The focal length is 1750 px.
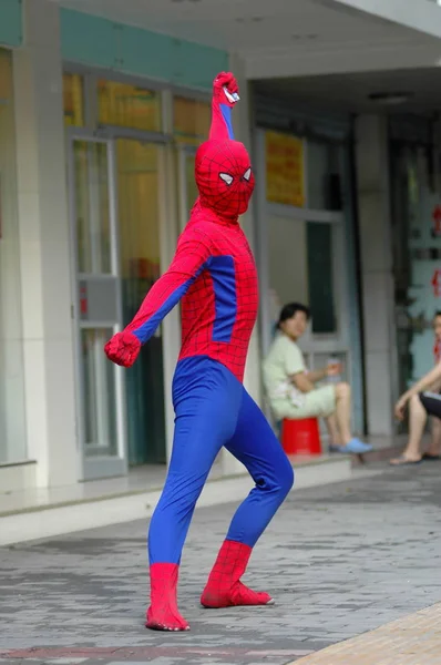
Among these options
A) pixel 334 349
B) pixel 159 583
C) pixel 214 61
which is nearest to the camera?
pixel 159 583

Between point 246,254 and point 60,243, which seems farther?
point 60,243

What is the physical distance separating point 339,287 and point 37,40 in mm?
7594

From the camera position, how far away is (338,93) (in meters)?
18.0

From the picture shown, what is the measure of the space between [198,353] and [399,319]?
43.2 feet

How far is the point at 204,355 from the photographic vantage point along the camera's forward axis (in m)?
7.27

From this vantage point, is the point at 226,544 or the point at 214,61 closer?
the point at 226,544

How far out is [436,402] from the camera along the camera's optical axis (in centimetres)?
1645

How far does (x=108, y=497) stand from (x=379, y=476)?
4.11 m

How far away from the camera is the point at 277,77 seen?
15922mm

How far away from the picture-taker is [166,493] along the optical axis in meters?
7.13

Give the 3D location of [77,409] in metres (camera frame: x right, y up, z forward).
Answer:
(-1.08, -0.58, 13.12)

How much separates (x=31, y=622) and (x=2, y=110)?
19.3 ft

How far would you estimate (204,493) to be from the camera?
1296 centimetres

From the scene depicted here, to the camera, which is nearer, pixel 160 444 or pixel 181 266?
pixel 181 266

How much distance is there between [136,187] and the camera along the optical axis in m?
14.7

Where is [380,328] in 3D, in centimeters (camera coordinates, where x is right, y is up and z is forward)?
(181, 4, 1972)

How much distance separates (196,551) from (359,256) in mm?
10273

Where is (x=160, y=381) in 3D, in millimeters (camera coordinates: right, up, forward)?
(-520, -425, 15047)

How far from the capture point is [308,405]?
613 inches

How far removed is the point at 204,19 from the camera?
13977 mm

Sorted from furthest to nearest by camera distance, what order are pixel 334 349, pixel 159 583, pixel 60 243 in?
pixel 334 349 → pixel 60 243 → pixel 159 583

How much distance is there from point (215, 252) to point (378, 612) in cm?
166
